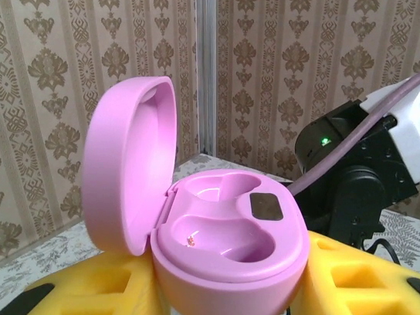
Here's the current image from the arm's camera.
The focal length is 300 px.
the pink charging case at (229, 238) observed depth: 7.8cm
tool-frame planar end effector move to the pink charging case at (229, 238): left 0.0cm, up 1.4cm
